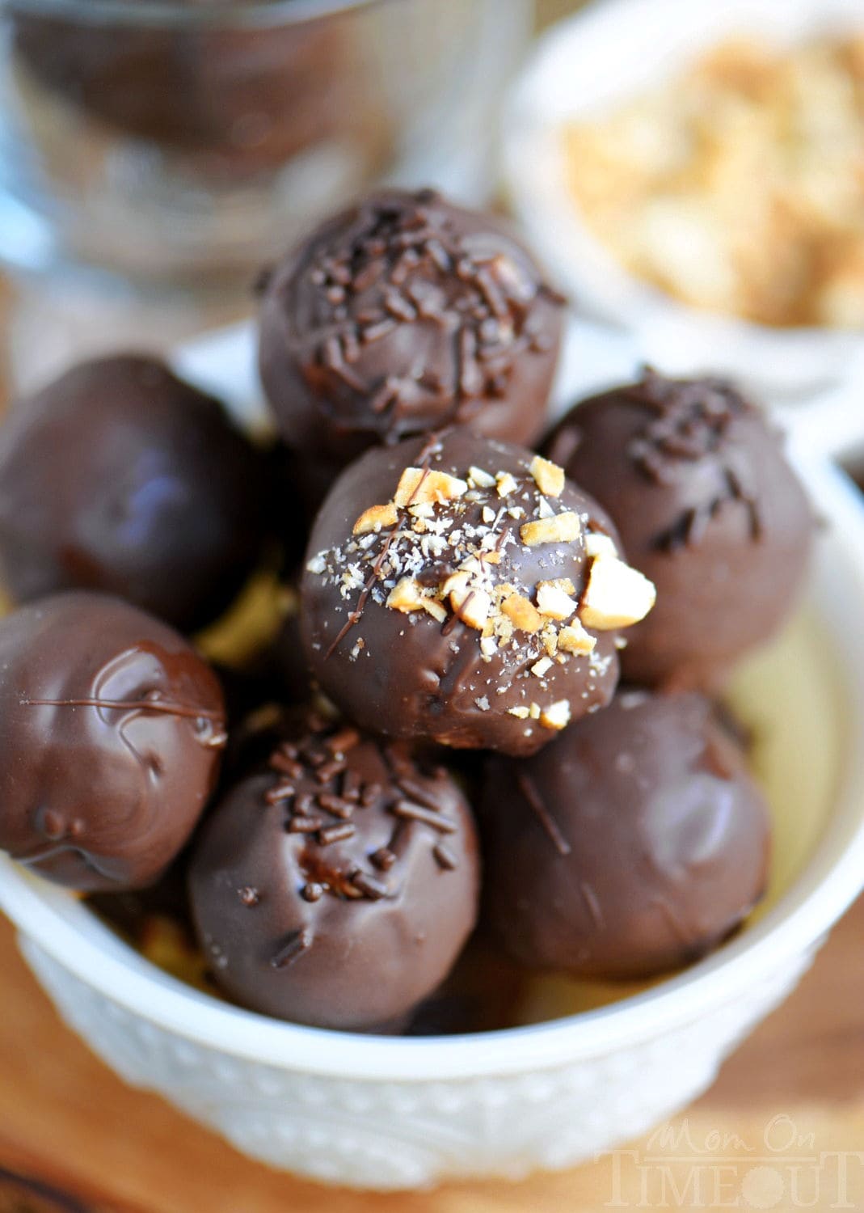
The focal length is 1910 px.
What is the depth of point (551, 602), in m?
0.187
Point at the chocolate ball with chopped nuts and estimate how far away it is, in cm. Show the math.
Location: (465, 594)
Edge pixels: (310, 541), (616, 648)
Apparent span = sqrt((616 - 310)^2 + (648 - 541)^2) = 324 px
Physical span: about 3.2 cm
Distance from the camera = focal length * physical span / apparent span = 1910 * 3.2 / 324 = 18.9 cm
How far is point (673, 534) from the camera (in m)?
0.209
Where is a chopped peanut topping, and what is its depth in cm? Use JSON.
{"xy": [614, 594], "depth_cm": 19.0}
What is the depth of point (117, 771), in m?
0.190
